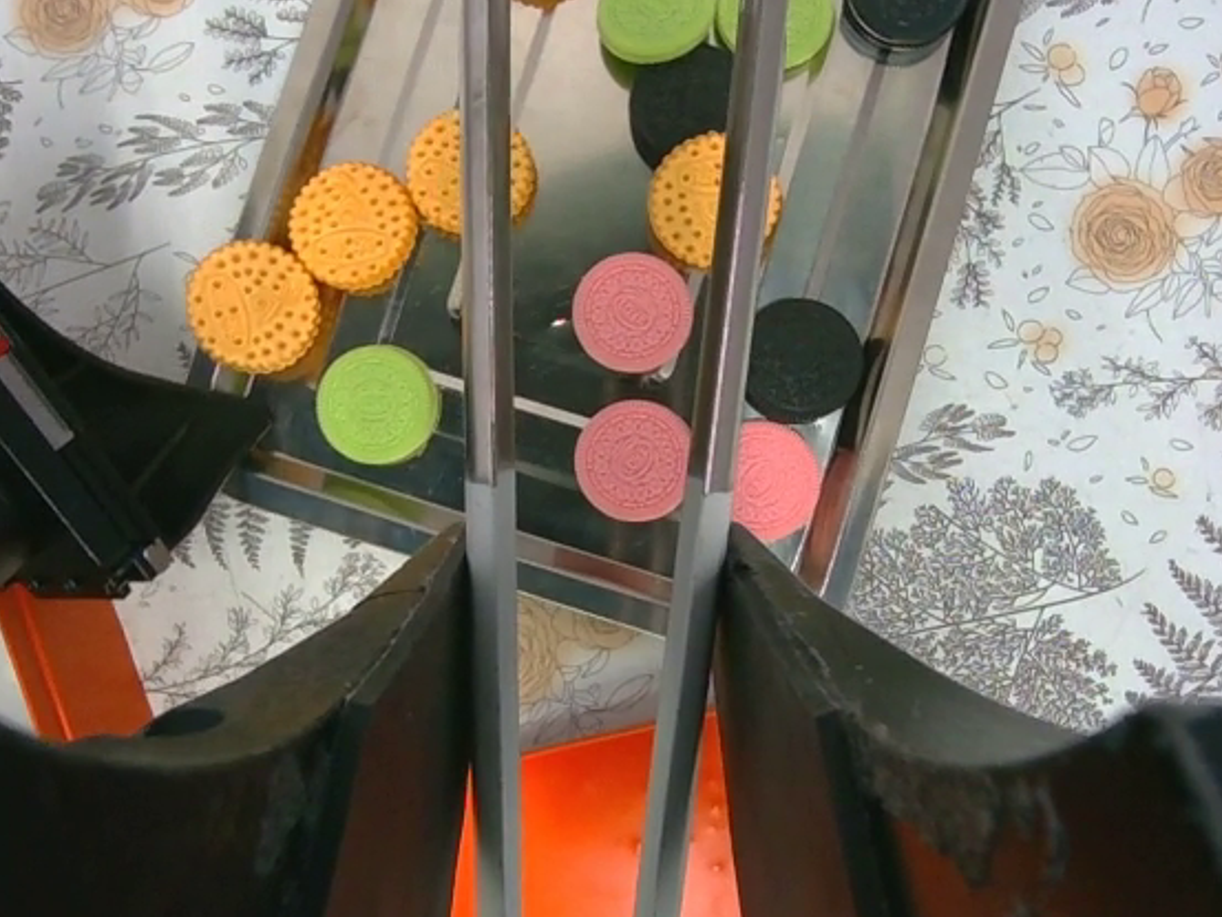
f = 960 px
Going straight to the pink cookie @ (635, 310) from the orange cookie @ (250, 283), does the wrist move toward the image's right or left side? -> Right.
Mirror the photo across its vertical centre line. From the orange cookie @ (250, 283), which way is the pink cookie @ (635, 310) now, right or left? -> Left.
